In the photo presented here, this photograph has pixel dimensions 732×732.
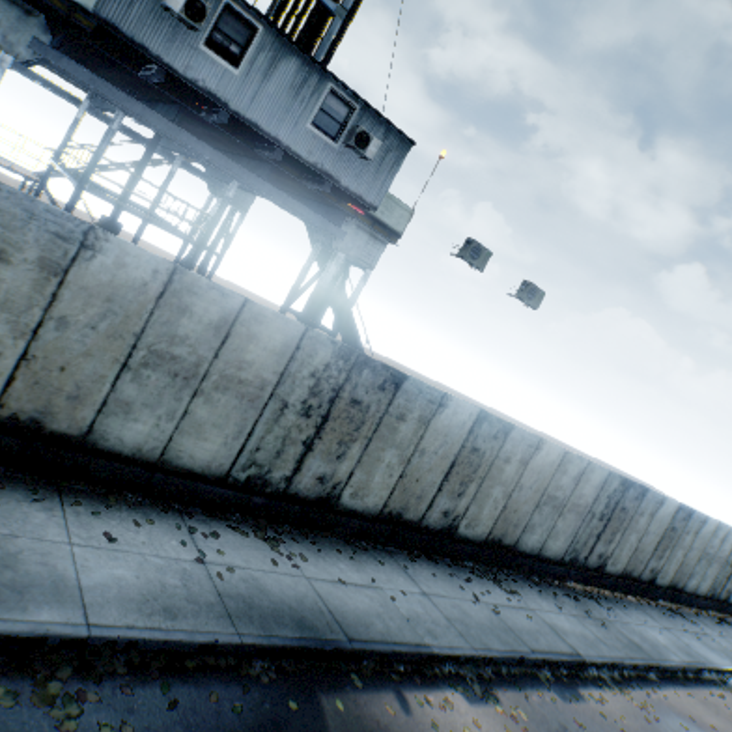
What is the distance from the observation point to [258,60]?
36.4 feet

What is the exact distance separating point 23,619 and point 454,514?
945 centimetres

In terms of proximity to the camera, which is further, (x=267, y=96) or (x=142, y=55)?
(x=267, y=96)

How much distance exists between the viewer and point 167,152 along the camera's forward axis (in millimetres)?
20749

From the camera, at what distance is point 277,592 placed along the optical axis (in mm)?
8936

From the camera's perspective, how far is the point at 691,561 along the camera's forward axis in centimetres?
2224

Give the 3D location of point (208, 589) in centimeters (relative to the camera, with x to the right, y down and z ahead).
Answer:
(-206, 287, 811)

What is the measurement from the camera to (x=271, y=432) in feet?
33.7

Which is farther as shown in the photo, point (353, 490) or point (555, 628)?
point (555, 628)

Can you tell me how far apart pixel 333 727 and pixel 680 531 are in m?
17.4

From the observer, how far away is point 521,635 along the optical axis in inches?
485

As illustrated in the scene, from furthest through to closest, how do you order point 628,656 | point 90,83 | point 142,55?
point 628,656 > point 90,83 > point 142,55

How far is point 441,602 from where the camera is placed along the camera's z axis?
1175 centimetres

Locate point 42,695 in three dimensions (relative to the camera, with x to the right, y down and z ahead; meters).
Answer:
(-2.90, 2.91, 5.64)

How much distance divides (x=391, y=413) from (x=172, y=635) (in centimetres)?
573

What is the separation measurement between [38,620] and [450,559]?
970 centimetres

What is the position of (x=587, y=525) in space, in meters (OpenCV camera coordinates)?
(6.16, 4.36, 17.24)

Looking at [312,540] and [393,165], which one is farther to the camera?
[393,165]

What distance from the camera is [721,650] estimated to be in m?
19.9

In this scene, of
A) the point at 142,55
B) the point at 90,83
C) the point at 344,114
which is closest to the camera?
the point at 142,55

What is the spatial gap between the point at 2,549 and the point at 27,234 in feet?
11.9

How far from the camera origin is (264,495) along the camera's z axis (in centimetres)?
1067

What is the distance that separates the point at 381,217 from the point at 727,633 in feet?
65.4
